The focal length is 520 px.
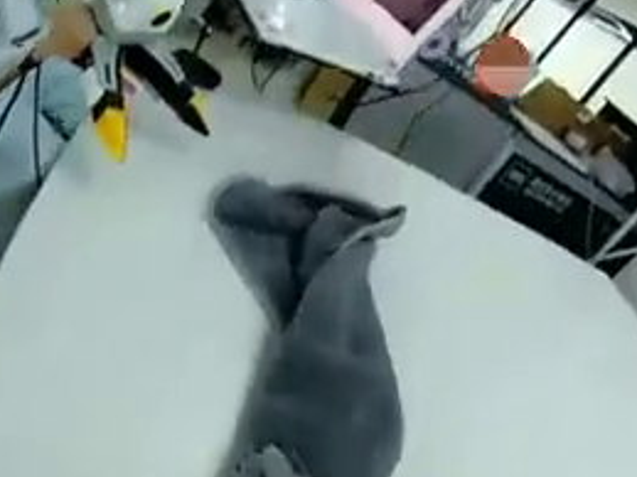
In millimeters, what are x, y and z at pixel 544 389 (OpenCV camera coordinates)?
(284, 195, 596)

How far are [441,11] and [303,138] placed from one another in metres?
0.312

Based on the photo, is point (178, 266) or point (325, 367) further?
point (178, 266)

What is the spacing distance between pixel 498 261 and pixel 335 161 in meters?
0.323

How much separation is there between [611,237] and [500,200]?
2.759 feet

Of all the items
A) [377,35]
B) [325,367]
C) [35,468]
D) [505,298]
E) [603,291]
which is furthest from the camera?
[603,291]

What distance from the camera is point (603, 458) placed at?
0.536m

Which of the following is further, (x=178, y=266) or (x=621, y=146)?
(x=621, y=146)

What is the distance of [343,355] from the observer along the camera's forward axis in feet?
1.266

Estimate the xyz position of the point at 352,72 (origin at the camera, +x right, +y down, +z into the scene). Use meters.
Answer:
(0.045, -0.260, 0.788)

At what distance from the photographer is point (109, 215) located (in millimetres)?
449

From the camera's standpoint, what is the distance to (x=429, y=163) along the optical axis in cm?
237.4

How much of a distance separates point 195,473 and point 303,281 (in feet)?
0.730

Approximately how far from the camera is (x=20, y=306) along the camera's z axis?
1.079 ft

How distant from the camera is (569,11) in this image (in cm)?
489.6

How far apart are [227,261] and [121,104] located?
18.2 centimetres

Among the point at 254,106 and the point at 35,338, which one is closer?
the point at 35,338

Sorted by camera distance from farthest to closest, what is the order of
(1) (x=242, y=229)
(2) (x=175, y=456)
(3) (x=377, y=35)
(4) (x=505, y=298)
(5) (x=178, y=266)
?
1. (3) (x=377, y=35)
2. (4) (x=505, y=298)
3. (1) (x=242, y=229)
4. (5) (x=178, y=266)
5. (2) (x=175, y=456)

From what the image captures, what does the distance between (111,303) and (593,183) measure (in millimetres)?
2752

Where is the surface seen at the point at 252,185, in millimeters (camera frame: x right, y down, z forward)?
(-69, -54, 529)

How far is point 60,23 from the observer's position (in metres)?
0.456

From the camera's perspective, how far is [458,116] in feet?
7.337

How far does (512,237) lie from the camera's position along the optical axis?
39.29 inches
